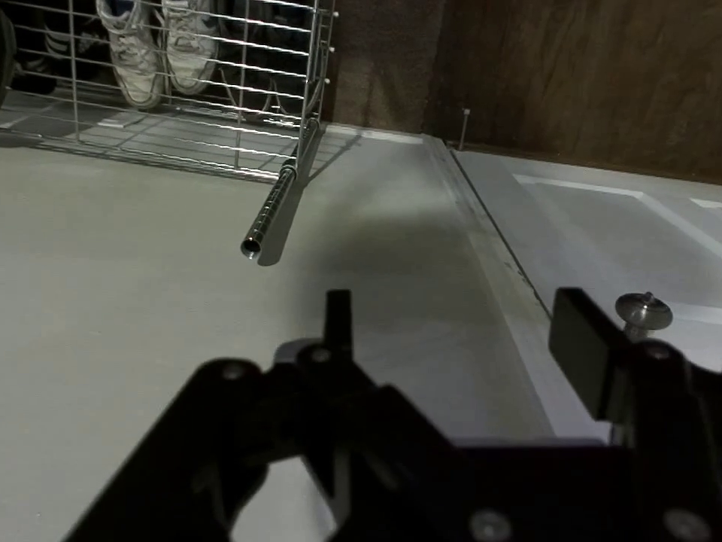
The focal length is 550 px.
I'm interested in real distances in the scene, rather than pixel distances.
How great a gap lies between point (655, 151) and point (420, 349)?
4.384ft

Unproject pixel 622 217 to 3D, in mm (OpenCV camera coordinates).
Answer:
(507, -103, 1076)

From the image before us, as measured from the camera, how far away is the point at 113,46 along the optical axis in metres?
1.153

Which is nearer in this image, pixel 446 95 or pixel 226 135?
pixel 226 135

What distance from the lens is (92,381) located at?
16.43 inches

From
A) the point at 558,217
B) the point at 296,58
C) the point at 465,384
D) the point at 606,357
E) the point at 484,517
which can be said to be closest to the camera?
the point at 484,517

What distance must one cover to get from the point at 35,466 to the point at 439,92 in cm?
131.7

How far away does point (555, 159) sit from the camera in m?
1.525

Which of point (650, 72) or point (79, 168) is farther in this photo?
point (650, 72)

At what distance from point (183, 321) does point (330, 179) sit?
22.18 inches

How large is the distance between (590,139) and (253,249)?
123.1 cm

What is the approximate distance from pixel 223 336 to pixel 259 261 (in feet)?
0.558

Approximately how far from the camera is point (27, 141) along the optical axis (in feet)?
3.116

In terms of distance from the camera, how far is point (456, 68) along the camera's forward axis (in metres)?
1.421

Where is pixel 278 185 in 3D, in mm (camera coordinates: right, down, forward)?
(-118, -122, 787)

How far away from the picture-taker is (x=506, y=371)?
1.648ft

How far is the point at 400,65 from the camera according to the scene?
55.61 inches

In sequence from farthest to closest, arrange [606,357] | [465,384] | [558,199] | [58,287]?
1. [558,199]
2. [58,287]
3. [465,384]
4. [606,357]

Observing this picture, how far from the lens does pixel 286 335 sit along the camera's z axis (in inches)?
20.08

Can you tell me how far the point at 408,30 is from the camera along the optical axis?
1375 mm

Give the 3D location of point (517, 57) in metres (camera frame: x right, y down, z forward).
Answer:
(0.399, -0.545, 1.416)

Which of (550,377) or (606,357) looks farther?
(550,377)

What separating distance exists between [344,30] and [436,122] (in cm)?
33.3
